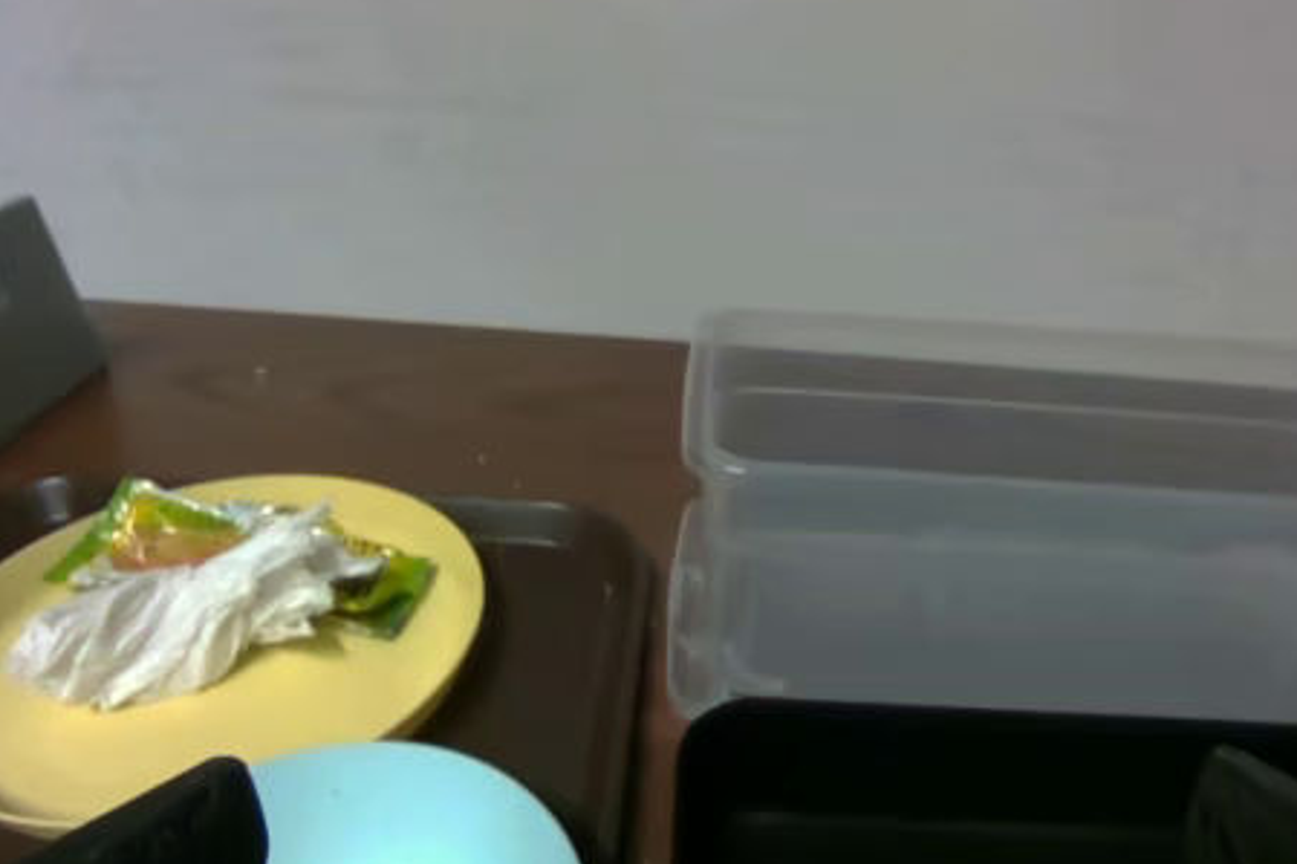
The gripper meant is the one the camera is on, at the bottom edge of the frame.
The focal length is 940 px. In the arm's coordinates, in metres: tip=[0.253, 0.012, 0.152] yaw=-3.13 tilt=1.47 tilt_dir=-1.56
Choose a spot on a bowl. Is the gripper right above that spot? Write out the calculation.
Bowl: pixel (414, 836)
Going straight down, the gripper lands: below the picture
Offset right in the picture ~ -0.076 m
Offset up in the picture ~ 0.106 m
Picture right, in the arm's axes = (cos(yaw), sin(yaw)) = (cos(-3.13), sin(-3.13)) = (-1.000, -0.012)
Picture up, in the arm's axes = (-sin(yaw), cos(yaw)) = (0.012, -1.000)
Move = offset right * picture right + offset up * picture up = -0.076 * (-1.000, -0.012) + 0.106 * (0.012, -1.000) = (0.077, -0.105) m
Goal = tip + move = (0.253, 0.012) + (0.077, -0.105) = (0.330, -0.093) m
Distance to move = sqrt(0.077**2 + (-0.105)**2) = 0.130 m
Lined up (within 0.02 m)? 0.130 >= 0.02, so no
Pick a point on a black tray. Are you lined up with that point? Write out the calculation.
Black tray: pixel (928, 850)
Going straight down, the gripper lands: below the picture
Offset right in the picture ~ 0.070 m
Offset up in the picture ~ 0.127 m
Picture right, in the arm's axes = (cos(yaw), sin(yaw)) = (cos(-3.13), sin(-3.13)) = (-1.000, -0.012)
Picture up, in the arm's axes = (-sin(yaw), cos(yaw)) = (0.012, -1.000)
Move = offset right * picture right + offset up * picture up = 0.070 * (-1.000, -0.012) + 0.127 * (0.012, -1.000) = (-0.068, -0.128) m
Goal = tip + move = (0.253, 0.012) + (-0.068, -0.128) = (0.185, -0.116) m
Distance to move = sqrt((-0.068)**2 + (-0.128)**2) = 0.145 m
Lined up (within 0.02 m)? 0.145 >= 0.02, so no
